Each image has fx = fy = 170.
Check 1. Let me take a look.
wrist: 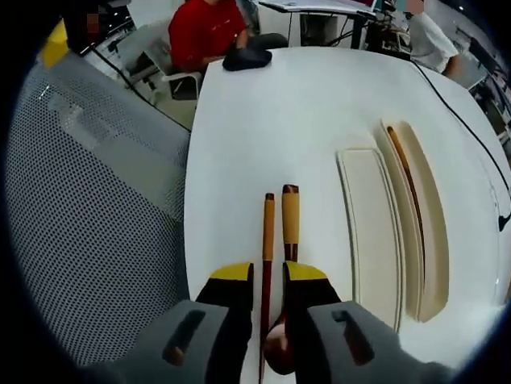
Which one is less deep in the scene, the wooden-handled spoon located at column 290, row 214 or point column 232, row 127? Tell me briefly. Closer: the wooden-handled spoon located at column 290, row 214
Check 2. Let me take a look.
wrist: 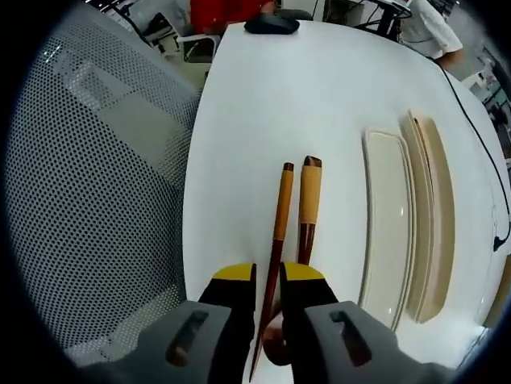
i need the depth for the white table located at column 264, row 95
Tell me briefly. Close to 16.5 centimetres.
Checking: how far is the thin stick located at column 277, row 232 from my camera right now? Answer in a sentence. It's about 12.8 centimetres away.
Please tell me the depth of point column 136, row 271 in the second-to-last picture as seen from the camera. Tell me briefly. Maybe 12.5 centimetres.
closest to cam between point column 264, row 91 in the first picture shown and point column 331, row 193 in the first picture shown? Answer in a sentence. That's point column 331, row 193 in the first picture shown.
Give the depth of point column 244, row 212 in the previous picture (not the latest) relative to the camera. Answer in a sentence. I'd estimate 16.4 centimetres.
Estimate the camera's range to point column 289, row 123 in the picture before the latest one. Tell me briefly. Close to 19.6 centimetres.
